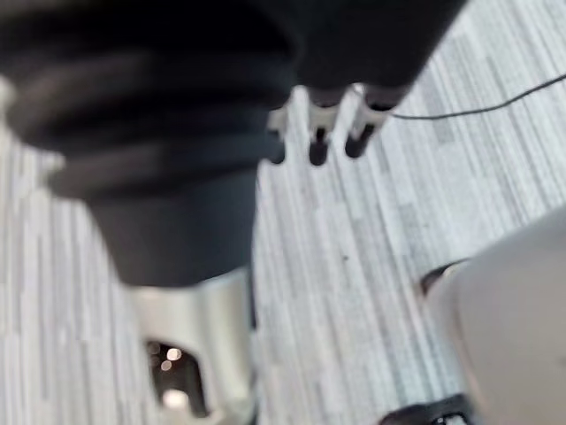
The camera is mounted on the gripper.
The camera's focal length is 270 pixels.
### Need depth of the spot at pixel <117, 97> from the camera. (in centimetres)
Roughly 4.1 centimetres

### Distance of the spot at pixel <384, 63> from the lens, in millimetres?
Roughly 62 millimetres

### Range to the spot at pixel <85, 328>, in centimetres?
Roughly 73.9 centimetres

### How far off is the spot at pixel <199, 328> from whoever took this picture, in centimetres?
Roughly 5.9 centimetres

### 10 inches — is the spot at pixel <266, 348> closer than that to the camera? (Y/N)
N

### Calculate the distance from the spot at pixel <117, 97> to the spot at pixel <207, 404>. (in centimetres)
Roughly 6.4 centimetres

